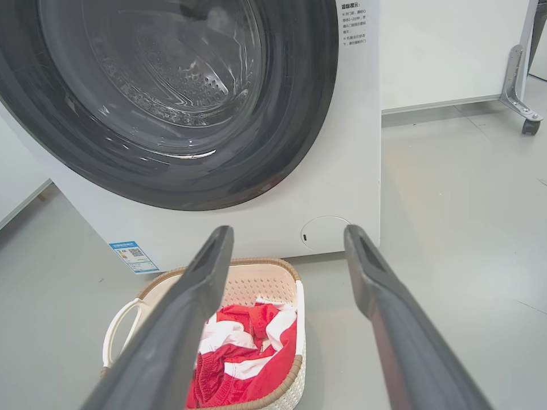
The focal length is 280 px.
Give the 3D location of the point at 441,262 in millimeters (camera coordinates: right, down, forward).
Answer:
(338, 114, 526)

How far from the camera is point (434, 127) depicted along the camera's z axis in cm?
97.6

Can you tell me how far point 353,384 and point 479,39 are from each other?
1.052m

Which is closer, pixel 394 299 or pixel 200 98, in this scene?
pixel 394 299

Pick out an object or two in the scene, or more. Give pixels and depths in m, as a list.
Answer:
- basket (253, 282): 0.501 m

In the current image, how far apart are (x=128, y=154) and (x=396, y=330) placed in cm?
50.7

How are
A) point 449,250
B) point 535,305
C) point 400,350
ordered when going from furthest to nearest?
point 449,250 → point 535,305 → point 400,350

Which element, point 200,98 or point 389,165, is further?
point 389,165

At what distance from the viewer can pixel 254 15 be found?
1.148 feet

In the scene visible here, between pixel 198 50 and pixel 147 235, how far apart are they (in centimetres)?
35.7

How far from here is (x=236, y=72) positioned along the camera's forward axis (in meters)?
0.416

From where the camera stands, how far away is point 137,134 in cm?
48.4

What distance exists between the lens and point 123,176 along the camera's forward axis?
48.7 centimetres

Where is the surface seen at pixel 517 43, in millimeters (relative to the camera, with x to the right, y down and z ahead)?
(773, -519, 834)

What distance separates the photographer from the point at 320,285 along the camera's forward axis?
56.2 centimetres

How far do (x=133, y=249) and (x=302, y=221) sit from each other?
368 mm

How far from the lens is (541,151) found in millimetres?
718

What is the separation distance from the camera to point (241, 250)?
594 mm
